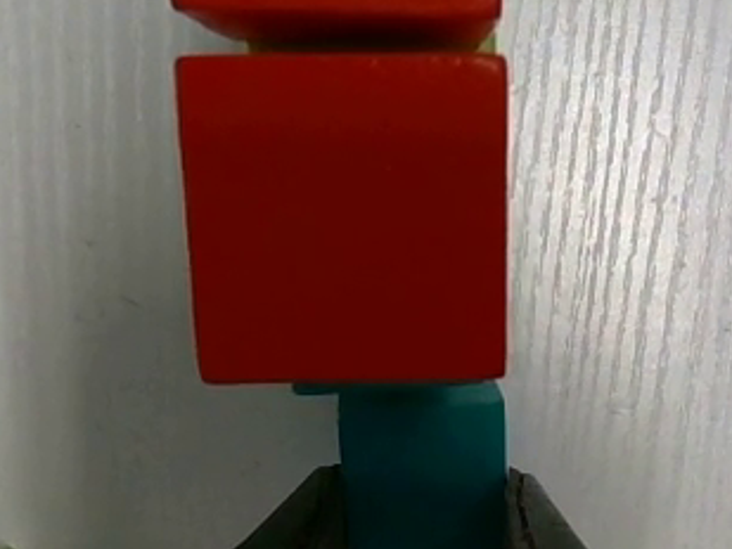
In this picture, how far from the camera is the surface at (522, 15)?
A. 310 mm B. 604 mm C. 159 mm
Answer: C. 159 mm
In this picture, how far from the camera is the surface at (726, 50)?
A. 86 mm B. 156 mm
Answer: B. 156 mm
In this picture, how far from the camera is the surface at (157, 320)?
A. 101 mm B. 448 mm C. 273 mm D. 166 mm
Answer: D. 166 mm
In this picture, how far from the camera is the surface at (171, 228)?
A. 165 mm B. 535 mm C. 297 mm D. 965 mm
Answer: A. 165 mm
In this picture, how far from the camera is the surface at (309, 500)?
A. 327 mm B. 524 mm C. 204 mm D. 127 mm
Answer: D. 127 mm
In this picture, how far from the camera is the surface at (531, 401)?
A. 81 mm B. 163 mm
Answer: B. 163 mm
